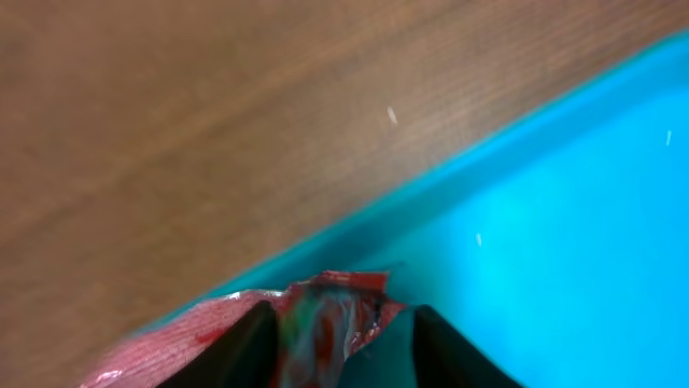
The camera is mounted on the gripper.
<question>Tell me the distance from the viewpoint to the spot at pixel <477, 44>. Give it in centimeters. Answer in JSON.</question>
<answer>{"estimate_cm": 15.3}</answer>
<question>Tell me the distance from the viewpoint to the spot at pixel <53, 233>. Give it in centimeters. Answer in JSON.</question>
<answer>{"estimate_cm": 17.2}</answer>
<question>Tell me the distance from the viewpoint to the spot at pixel <59, 114>. Give it in centimeters. Answer in JSON.</question>
<answer>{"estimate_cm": 18.9}</answer>
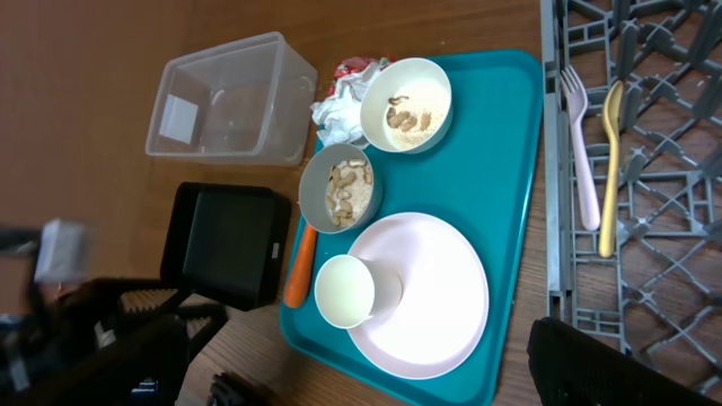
<question>Tell me the distance from the viewpoint to the spot at pixel <665, 275>. Give it in centimeters. Answer in JSON.</question>
<answer>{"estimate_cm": 31.1}</answer>
<question>Tell me the distance from the viewpoint to the spot at pixel <177, 21>. Give it in centimeters. Answer in JSON.</question>
<answer>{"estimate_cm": 85.6}</answer>
<question>Tell me the distance from the viewpoint to the spot at pixel <680, 43>. Give it in centimeters. Answer in JSON.</question>
<answer>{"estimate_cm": 33.3}</answer>
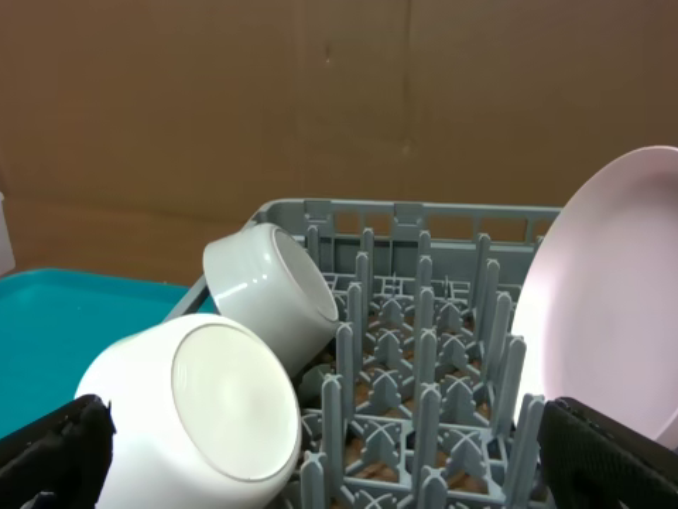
<question>Tell me the distance from the viewpoint to the spot at pixel <499, 89>. Give it in centimeters. Answer in JSON.</question>
<answer>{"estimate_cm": 53.3}</answer>
<question>Tell me the distance from the viewpoint to the spot at pixel <358, 455>. Give it in centimeters. Answer in JSON.</question>
<answer>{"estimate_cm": 30.4}</answer>
<question>Tell me the distance from the viewpoint to the spot at pixel <530, 44>. Give it in centimeters. Answer in JSON.</question>
<answer>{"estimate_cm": 50.5}</answer>
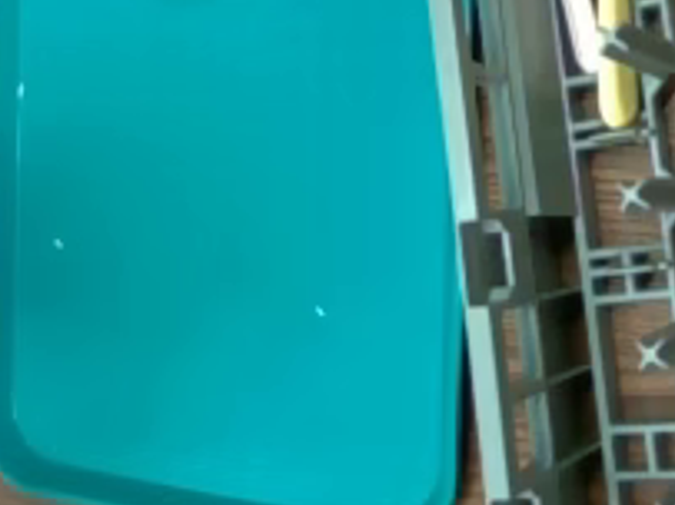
<question>Tell me the distance from the viewpoint to the spot at pixel <374, 466>. Give it in centimeters. Answer in JSON.</question>
<answer>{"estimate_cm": 50.9}</answer>
<question>Tell me the distance from the viewpoint to the spot at pixel <616, 500>. Give it in centimeters. Answer in JSON.</question>
<answer>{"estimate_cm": 42.7}</answer>
<question>Tell me the distance from the viewpoint to the spot at pixel <134, 51>. Give it in centimeters. Answer in JSON.</question>
<answer>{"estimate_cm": 57.9}</answer>
